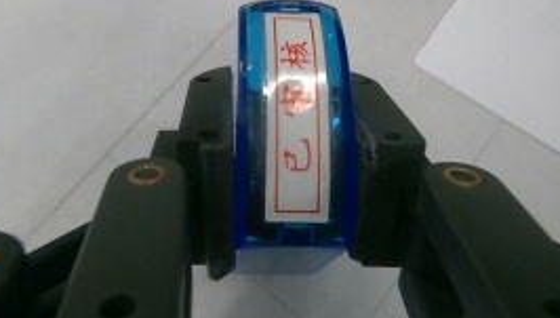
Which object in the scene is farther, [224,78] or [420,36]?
[420,36]

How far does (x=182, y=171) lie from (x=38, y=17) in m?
0.111

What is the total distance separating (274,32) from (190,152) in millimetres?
36

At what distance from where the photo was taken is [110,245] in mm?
62

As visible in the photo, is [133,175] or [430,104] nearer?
[133,175]

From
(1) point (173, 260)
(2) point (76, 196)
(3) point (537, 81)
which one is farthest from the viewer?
(3) point (537, 81)

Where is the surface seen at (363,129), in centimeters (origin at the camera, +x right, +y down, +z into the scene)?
(1.7, -0.6, 9.5)

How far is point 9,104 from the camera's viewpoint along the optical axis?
141mm

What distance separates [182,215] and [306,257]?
43 millimetres

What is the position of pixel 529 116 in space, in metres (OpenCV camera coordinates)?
(0.081, -0.014, 0.154)

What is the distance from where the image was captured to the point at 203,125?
0.298 feet

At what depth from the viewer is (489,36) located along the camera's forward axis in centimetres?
16.2

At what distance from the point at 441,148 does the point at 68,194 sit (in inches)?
4.60

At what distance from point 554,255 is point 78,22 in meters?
0.152

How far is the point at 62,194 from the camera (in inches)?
5.26

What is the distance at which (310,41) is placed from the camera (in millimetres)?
104

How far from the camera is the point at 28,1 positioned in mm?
154

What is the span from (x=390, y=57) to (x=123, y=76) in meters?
0.090

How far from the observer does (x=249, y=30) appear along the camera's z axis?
105 millimetres

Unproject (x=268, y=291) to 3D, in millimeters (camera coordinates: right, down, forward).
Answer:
(-4, 38, 130)

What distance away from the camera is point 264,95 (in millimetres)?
98

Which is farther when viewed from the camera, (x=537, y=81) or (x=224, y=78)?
(x=537, y=81)

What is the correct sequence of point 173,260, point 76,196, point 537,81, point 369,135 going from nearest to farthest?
point 173,260, point 369,135, point 76,196, point 537,81
